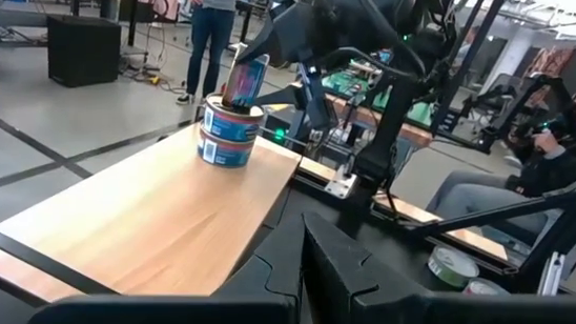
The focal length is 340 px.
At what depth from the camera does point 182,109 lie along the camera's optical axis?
128.87 inches

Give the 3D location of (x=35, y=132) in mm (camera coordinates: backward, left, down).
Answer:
(-2179, 1684, -200)

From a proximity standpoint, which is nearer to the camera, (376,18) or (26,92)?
(376,18)

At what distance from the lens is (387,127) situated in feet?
2.25

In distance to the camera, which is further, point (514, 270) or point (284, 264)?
point (514, 270)

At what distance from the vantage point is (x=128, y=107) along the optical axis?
2967mm

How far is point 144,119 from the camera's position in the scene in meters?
2.85

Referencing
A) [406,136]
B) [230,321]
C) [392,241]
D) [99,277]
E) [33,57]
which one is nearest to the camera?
[230,321]

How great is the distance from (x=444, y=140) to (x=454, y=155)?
2383mm

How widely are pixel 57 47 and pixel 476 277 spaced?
3444 mm

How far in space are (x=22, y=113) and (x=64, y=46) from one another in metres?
0.80

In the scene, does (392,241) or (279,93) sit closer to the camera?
(279,93)

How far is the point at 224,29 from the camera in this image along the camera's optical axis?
10.605ft

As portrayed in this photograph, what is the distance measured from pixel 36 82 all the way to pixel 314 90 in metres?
3.37

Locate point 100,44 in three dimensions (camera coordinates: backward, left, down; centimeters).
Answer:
(-308.3, 174.1, -108.7)

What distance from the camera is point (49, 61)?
9.632 feet

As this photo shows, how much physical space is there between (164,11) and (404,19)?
5.04 m

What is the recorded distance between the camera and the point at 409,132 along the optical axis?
172.4 centimetres

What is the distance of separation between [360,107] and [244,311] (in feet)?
6.16

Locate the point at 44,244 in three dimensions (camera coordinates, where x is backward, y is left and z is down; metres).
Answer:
(-0.272, 0.203, 0.069)

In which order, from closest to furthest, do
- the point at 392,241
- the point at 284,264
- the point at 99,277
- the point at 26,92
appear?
1. the point at 284,264
2. the point at 99,277
3. the point at 392,241
4. the point at 26,92

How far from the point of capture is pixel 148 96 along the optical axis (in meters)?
3.32

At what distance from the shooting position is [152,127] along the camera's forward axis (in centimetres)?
275.1
